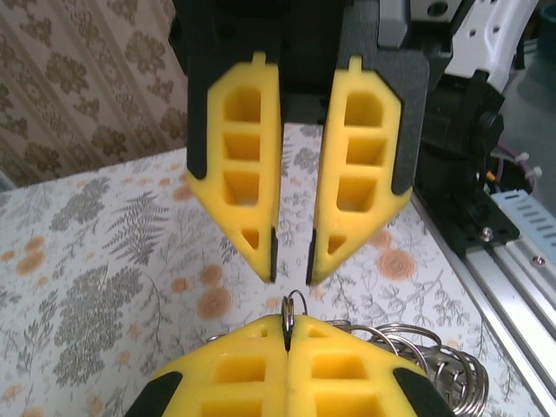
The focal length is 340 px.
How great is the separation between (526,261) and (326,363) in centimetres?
35.6

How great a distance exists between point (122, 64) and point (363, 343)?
63.6 centimetres

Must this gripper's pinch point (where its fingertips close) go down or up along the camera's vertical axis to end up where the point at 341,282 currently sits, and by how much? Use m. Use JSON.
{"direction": "down", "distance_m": 0.044}

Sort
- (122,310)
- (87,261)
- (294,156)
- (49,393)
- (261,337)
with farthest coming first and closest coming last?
(294,156)
(87,261)
(122,310)
(49,393)
(261,337)

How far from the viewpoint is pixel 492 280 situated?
0.33 m

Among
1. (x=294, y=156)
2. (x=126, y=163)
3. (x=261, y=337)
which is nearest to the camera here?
(x=261, y=337)

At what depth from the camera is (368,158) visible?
0.10 m

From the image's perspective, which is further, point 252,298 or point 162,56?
point 162,56

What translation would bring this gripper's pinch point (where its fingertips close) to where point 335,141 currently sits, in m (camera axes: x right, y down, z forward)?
(0.014, -0.053, 0.001)

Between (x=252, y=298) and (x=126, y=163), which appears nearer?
(x=252, y=298)

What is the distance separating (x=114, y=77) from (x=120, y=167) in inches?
6.15

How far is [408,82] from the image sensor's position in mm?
94

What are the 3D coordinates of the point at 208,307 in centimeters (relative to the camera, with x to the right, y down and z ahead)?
(-7.9, 10.8, 37.0)

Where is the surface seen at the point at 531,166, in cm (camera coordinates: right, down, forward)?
(31.9, -5.4, 42.7)

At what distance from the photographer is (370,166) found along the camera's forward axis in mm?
105

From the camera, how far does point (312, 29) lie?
0.10 metres

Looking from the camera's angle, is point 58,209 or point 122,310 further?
point 58,209

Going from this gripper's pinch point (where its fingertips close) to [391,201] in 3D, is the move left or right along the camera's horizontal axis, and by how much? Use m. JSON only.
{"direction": "right", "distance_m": 0.029}

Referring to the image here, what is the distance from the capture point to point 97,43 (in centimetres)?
54.4

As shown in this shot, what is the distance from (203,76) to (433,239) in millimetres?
348

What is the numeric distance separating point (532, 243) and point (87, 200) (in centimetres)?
63.0

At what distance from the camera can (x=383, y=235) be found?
39.4 centimetres

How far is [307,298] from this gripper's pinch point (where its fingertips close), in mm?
270

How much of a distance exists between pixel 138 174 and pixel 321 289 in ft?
1.32

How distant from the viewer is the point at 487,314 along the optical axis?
12.13 inches

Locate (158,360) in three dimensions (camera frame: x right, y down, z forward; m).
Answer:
(-0.123, 0.152, 0.336)

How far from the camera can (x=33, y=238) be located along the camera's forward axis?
1.705 ft
